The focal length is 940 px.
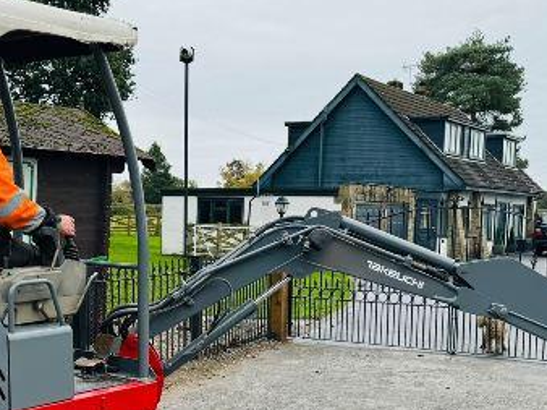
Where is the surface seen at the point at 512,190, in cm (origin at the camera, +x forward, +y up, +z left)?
(3912, 53, -950)

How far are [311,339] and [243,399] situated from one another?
4104 millimetres

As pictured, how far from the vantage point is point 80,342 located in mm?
8386

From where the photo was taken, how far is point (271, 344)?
486 inches

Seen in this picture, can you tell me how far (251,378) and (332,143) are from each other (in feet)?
88.4

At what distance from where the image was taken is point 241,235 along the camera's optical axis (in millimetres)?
30475

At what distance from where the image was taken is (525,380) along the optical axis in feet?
33.9

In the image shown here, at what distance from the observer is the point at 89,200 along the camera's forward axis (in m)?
13.8

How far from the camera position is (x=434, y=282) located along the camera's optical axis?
18.9 ft

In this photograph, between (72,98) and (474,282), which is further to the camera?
(72,98)

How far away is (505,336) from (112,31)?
28.7 feet

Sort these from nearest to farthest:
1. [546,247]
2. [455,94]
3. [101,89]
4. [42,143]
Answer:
[42,143] → [101,89] → [546,247] → [455,94]

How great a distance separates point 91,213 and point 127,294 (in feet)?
9.99

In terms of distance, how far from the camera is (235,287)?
5929 millimetres

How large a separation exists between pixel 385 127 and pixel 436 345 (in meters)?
23.1

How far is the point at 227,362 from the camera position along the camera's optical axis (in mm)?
10969

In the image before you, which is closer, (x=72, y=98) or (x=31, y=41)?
(x=31, y=41)

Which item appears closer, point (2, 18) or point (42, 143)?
point (2, 18)

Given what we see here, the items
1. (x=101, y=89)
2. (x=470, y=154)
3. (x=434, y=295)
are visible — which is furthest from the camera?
(x=470, y=154)

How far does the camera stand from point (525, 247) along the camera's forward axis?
34.5 meters

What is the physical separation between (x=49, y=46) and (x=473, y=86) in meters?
58.0

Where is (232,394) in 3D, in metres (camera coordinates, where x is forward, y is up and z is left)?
(9.14, -1.86, 0.41)

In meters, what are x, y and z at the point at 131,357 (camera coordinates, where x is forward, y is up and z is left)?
(5.19, -0.85, 0.79)
